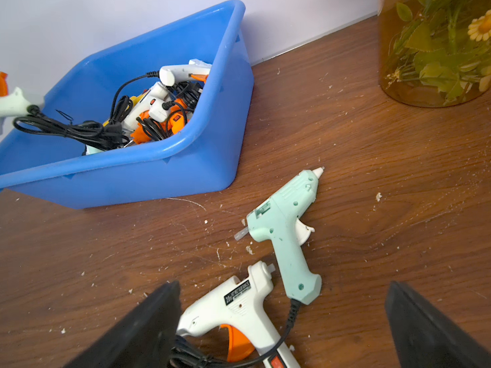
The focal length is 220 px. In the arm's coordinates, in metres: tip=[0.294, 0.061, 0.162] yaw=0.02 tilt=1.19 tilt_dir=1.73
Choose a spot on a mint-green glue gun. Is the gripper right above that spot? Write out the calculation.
Mint-green glue gun: at (284, 223)
Where the gripper would land: (334, 337)
Error right in the image ≈ -0.034 m
Error up in the image ≈ 0.094 m
Image right, in the arm's axes = (cos(yaw), sin(yaw)) = (cos(0.02), sin(0.02)) = (1.000, 0.020)
Image up, in the arm's axes = (-sin(yaw), cos(yaw)) = (-0.020, 1.000)
Move = error right * image right + error up * image up = -0.034 * (1.000, 0.020) + 0.094 * (-0.020, 1.000) = (-0.036, 0.093) m
Target = tip + move = (0.294, 0.061) + (-0.036, 0.093) = (0.258, 0.154) m
Length of the move = sqrt((-0.036)^2 + 0.093^2) = 0.100 m
Lined up (within 0.02 m)? 0.100 >= 0.02, so no
